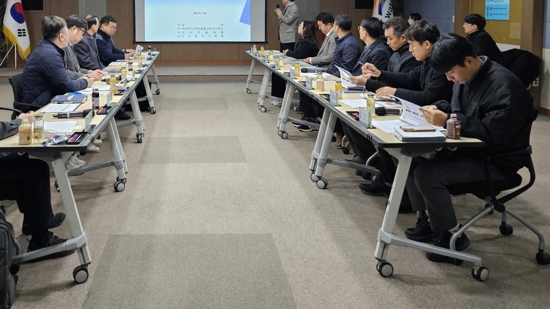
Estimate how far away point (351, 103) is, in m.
3.91
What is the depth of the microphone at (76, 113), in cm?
343.2
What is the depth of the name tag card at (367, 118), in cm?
316.6
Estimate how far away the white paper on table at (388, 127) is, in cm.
310.2
